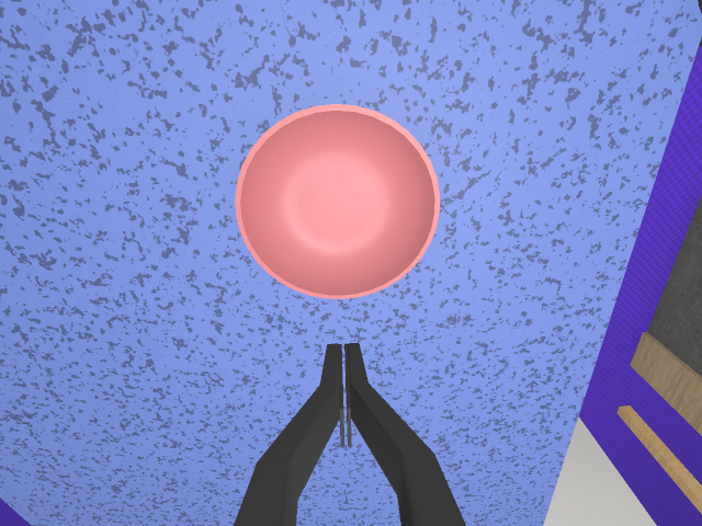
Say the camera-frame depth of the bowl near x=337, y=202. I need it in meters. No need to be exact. The bowl near x=337, y=202 sits about 0.22 meters away.
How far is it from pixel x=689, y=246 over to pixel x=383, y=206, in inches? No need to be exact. 62 inches or so.
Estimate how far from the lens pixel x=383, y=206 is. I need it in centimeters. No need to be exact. About 22 centimeters.
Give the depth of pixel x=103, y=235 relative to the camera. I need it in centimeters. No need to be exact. It's roughly 23 centimeters from the lens.
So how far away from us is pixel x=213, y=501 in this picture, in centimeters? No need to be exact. Pixel x=213, y=501 sits about 39 centimeters away.
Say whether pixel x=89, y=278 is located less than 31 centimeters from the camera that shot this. Yes.
